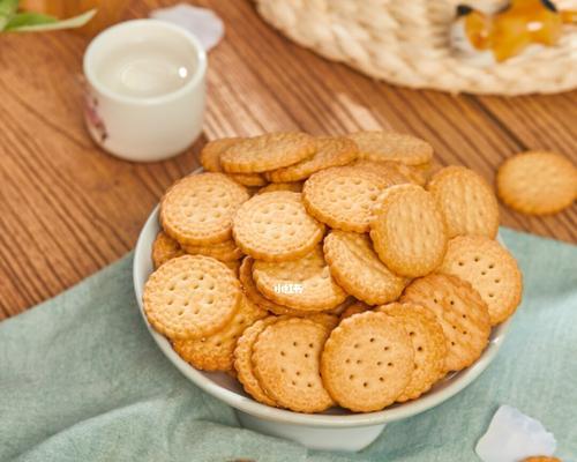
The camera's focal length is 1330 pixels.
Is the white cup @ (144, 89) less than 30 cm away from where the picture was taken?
Nope.
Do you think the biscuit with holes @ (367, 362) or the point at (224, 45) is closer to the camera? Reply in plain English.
The biscuit with holes @ (367, 362) is closest.
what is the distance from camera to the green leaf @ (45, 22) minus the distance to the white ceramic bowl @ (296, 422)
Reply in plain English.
Roughly 13.3 cm farther from the camera.
